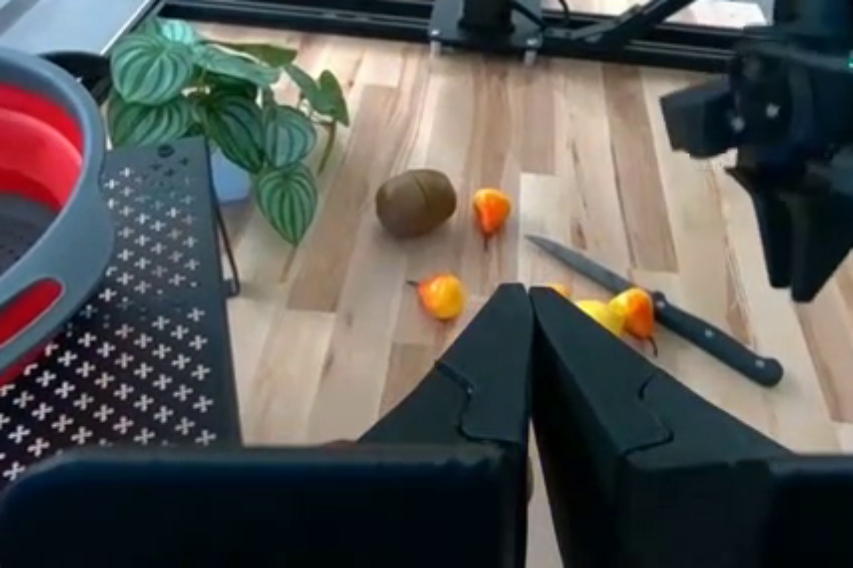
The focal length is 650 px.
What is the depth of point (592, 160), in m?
0.619
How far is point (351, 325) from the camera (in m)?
0.470
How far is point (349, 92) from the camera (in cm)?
66.4
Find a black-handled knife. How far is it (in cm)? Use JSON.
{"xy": [760, 369], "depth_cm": 45.6}
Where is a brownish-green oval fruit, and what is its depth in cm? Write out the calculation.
Pixel: (415, 196)
Edge pixels: (379, 220), (451, 184)
Apparent size = √((451 − 379)² + (220 − 184)²) = 80 px
True size ≈ 6.4 cm
Depth = focal length × true size / apparent size = 650 × 6.4 / 80 = 52.0 cm
